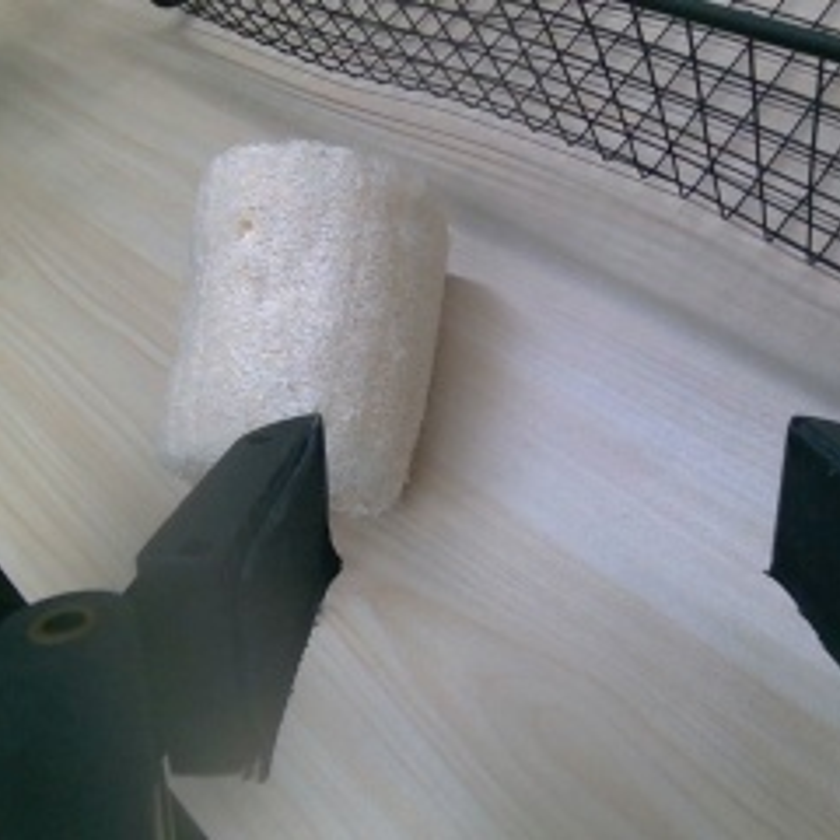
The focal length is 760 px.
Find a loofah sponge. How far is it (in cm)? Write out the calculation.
Position in the image: (323, 236)
Edge pixels: (185, 305), (431, 343)
Span in the image = sqrt((431 - 185)^2 + (343 - 305)^2) = 249 px
Real span ≈ 5.7 cm
Distance = focal length * real span / span in the image = 760 * 5.7 / 249 = 17.4 cm
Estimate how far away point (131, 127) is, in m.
0.310
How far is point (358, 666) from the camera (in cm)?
18.9
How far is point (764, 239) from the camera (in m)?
0.193
